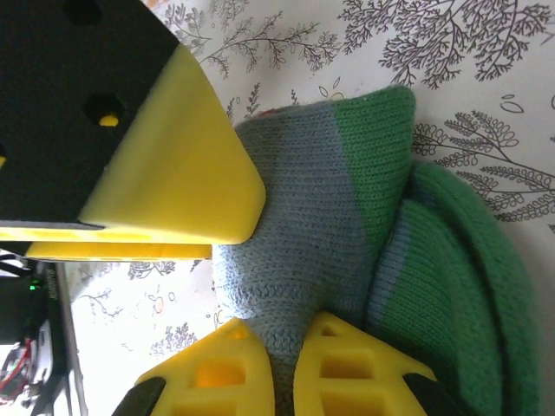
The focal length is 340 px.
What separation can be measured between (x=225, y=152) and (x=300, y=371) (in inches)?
1.78

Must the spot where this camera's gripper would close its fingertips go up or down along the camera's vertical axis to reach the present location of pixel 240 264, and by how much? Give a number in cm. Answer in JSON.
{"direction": "up", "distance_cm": 2.2}

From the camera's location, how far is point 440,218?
8.7 cm

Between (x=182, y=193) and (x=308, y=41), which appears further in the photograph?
(x=308, y=41)

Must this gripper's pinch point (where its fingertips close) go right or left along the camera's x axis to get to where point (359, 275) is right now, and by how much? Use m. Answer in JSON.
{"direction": "right", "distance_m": 0.020}

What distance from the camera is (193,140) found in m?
0.061

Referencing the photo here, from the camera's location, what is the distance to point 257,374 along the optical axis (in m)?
0.064

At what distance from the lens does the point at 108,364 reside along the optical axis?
217mm

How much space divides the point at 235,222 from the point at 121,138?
0.099 ft

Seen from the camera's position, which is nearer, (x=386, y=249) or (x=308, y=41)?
(x=386, y=249)

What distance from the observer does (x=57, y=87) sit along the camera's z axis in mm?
50

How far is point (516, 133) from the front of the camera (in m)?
0.089

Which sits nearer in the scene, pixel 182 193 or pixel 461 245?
pixel 182 193

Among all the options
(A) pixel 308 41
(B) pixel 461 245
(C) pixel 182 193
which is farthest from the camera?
(A) pixel 308 41

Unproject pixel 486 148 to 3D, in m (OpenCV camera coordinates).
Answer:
(0.058, -0.016, 0.093)

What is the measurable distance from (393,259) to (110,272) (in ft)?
0.725

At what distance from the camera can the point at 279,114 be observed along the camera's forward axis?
9.5cm

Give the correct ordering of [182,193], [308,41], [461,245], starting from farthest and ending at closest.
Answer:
[308,41] > [461,245] > [182,193]

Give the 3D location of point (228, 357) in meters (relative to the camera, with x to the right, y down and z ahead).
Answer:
(-0.011, 0.032, 0.071)

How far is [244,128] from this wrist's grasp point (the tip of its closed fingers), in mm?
60

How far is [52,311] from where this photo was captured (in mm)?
301

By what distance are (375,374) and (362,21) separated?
0.129 m

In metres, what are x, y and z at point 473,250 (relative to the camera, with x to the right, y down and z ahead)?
(0.047, 0.010, 0.081)

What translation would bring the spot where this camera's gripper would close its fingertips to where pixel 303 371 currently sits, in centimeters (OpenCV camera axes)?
(0.3, -0.4, -2.9)

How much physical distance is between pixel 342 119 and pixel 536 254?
0.189 ft

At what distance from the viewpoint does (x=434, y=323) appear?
0.082m
